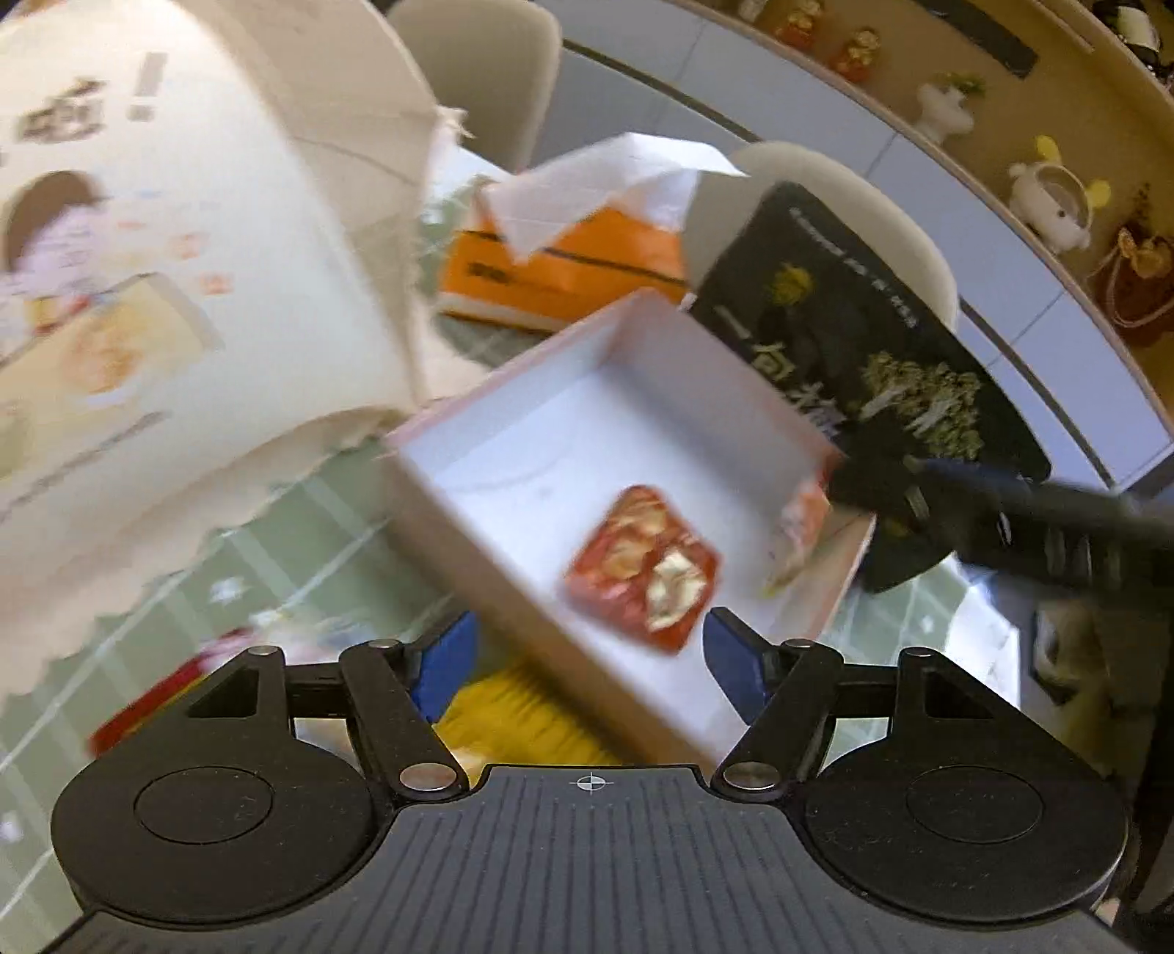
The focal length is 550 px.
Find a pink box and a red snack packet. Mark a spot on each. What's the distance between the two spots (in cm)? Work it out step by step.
Pink box: pixel (485, 573), depth ≈ 21.9 cm
Red snack packet: pixel (646, 569), depth ≈ 26.8 cm
Gap in the image plane ≈ 7.1 cm
Depth gap = 26.8 - 21.9 = 4.9 cm
Total distance = √(gap in the image plane² + depth gap²) = √(7.1² + 4.9²) = 8.6 cm
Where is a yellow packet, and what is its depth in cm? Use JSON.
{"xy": [514, 712], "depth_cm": 20.6}
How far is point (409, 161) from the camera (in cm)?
43.5
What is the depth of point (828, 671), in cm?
8.6
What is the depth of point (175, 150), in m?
0.14
